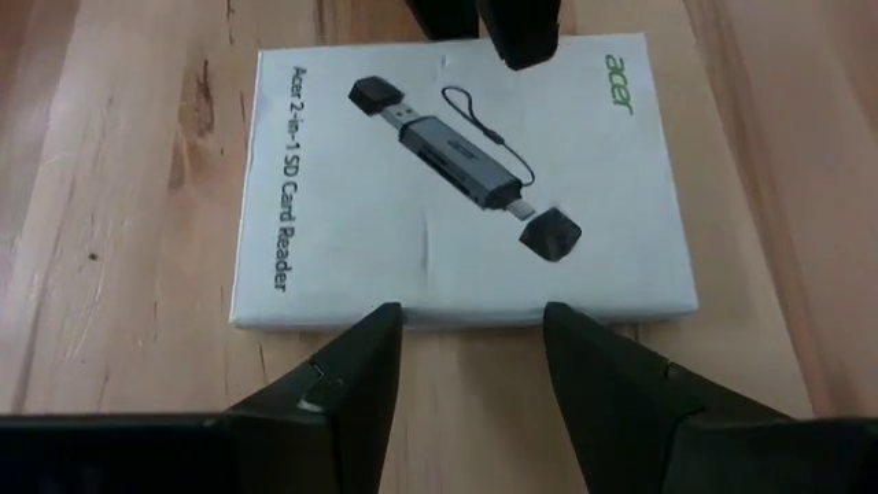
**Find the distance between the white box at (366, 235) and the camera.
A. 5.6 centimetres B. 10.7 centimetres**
B.

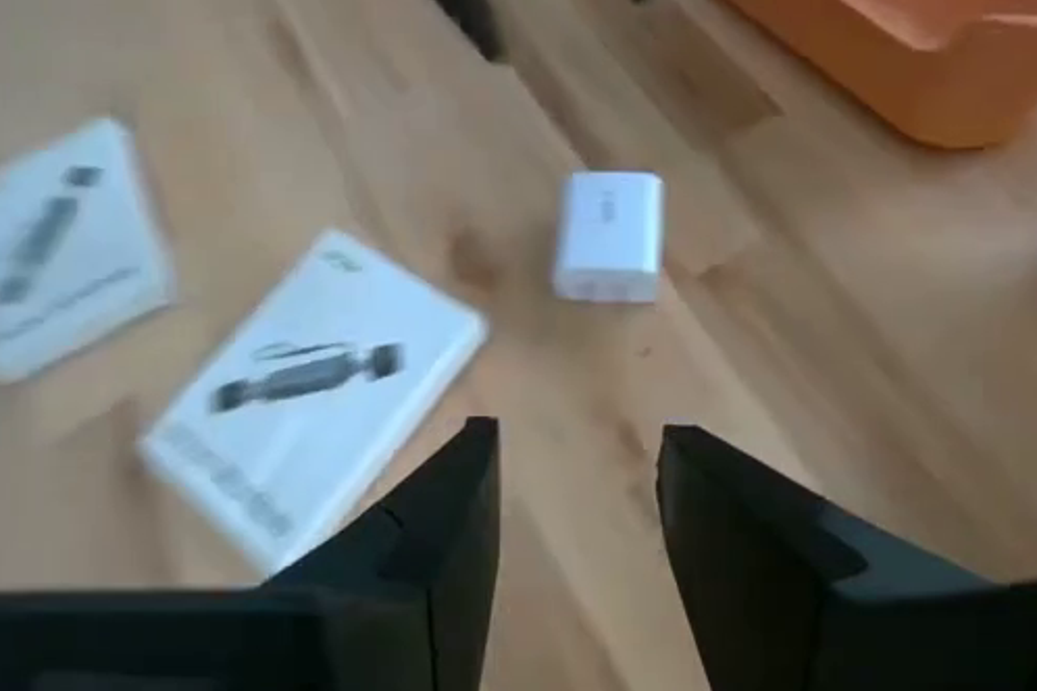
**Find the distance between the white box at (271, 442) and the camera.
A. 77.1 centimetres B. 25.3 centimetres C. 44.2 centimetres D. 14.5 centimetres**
B.

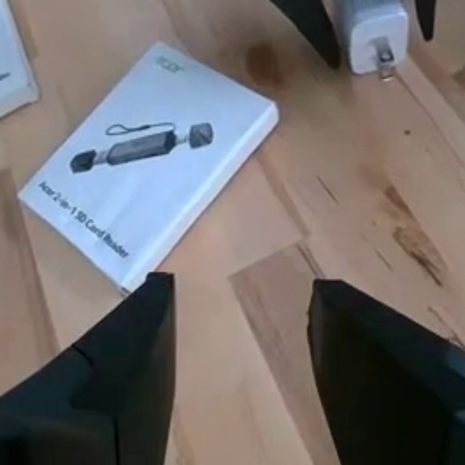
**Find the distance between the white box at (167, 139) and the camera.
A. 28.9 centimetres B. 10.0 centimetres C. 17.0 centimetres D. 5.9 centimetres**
A.

